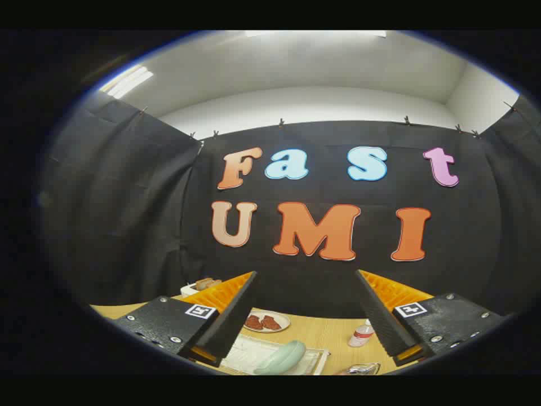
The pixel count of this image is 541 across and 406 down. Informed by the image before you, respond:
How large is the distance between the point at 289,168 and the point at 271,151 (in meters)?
0.14

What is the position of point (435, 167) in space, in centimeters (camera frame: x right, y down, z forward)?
(70.0, -17.9, 46.9)

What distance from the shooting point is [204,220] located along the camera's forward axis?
37.36 inches

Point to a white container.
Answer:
[191, 290]

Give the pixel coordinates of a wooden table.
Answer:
(331, 333)

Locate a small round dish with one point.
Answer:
(267, 322)

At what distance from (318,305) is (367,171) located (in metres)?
0.59

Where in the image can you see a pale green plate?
[280,357]

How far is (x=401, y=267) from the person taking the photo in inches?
19.31

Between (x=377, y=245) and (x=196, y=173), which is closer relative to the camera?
(x=377, y=245)

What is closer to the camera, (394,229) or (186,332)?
(186,332)

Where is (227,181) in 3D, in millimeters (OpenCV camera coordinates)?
(-233, -115, 918)

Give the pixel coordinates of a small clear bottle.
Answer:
[362, 333]

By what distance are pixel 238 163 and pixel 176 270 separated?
0.72 m

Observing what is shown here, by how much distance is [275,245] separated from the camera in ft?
2.41

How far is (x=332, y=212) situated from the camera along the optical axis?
2.153ft

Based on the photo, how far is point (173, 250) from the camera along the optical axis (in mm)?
880

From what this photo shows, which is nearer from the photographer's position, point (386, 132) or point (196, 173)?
point (386, 132)

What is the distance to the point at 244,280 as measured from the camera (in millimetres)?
125

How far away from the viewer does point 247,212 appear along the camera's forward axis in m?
0.82

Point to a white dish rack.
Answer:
(251, 353)

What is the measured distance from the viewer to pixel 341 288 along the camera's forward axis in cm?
58.3

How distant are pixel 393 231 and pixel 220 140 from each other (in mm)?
1051
